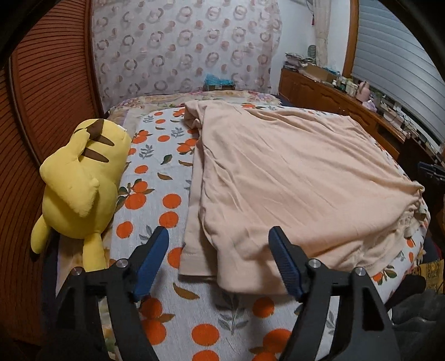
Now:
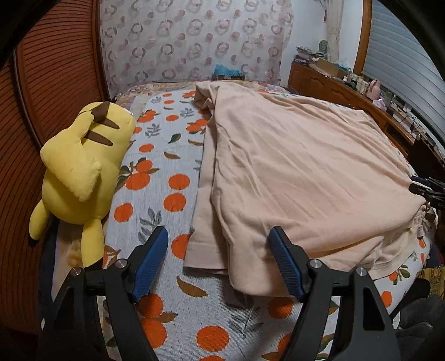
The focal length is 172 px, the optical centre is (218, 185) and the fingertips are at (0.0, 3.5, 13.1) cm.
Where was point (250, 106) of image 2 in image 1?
[235, 125]
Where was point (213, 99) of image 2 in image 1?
[201, 119]
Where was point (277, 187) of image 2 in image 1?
[257, 202]
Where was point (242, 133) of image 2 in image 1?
[227, 153]
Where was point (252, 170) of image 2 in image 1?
[235, 188]
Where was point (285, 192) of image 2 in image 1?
[264, 207]
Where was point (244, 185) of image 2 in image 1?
[228, 202]
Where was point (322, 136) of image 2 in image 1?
[305, 148]
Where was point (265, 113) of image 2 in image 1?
[249, 131]
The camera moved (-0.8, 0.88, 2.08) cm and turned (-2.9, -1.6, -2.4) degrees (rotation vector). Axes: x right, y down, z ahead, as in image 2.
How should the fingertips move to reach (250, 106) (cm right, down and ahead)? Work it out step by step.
Match in image 1: (235, 125)
Lens distortion: too large to triangulate
Depth: about 21.8 cm
Right of the camera: about 4.4 cm
Down from the camera: about -11.1 cm
Offset = (right, down, depth) - fingertips = (4.4, -11.1, 21.8) - (0.0, 3.5, 13.1) = (4.4, -14.6, 8.7) cm
Would closing now pinch that exact spot? no
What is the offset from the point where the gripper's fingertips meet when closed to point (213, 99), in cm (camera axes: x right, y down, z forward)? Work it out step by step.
Match in image 1: (201, 119)
Lens distortion: small
With the camera's turn undone = (201, 119) rotated by (2.9, 1.6, 2.4) degrees = (209, 108)
Disparity in y = 108 - 99 = 9 px, too small to triangulate
Depth: about 22.7 cm
Right of the camera: about -0.7 cm
Down from the camera: about -12.5 cm
Offset = (right, down, depth) - fingertips = (-0.7, -12.5, 22.7) - (0.0, 3.5, 13.1) = (-0.7, -16.0, 9.6) cm
Would closing now pinch that exact spot? no
